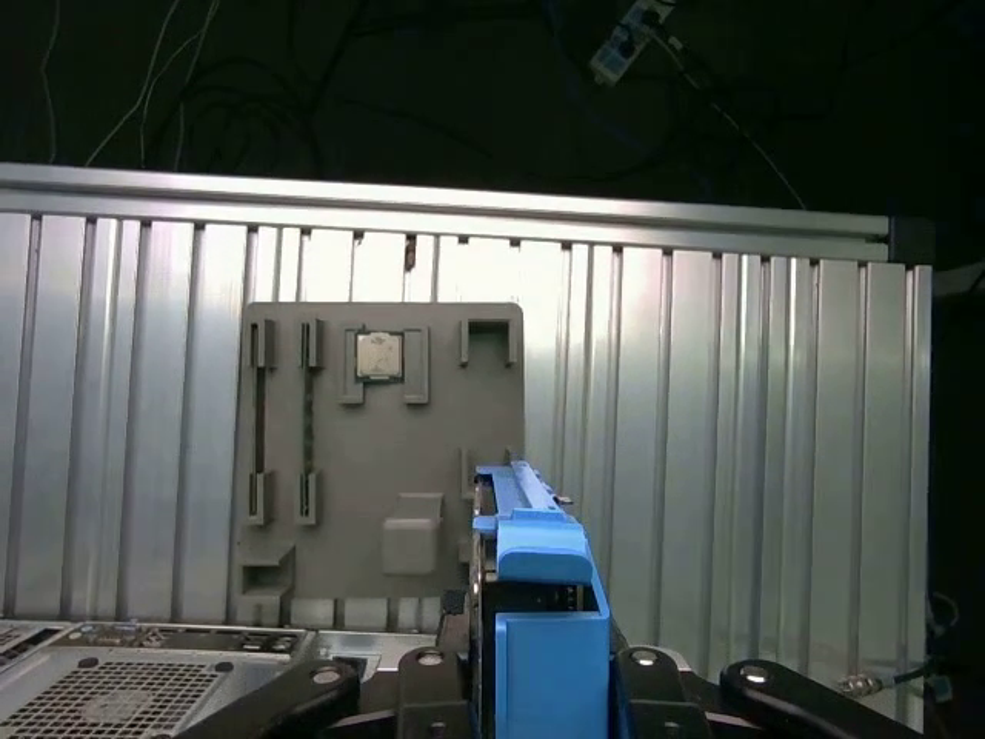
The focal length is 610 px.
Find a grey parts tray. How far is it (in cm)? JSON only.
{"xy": [374, 404], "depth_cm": 44.6}
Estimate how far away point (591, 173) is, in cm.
128.2
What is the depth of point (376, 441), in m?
0.445
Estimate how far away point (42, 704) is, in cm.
32.1
